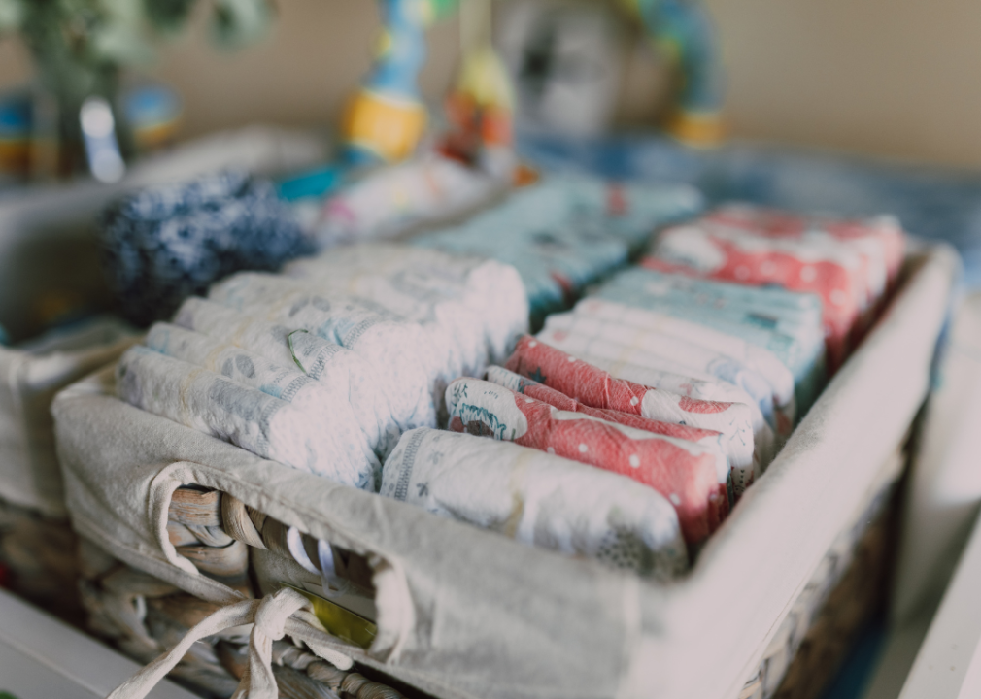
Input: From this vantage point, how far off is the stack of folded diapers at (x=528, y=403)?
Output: 327 mm
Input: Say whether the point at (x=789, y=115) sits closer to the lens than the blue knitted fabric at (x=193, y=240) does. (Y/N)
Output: N
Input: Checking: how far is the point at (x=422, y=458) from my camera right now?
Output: 312 mm
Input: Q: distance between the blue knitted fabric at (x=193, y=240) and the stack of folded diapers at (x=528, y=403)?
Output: 225 mm
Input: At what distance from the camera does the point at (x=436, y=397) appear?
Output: 362 mm
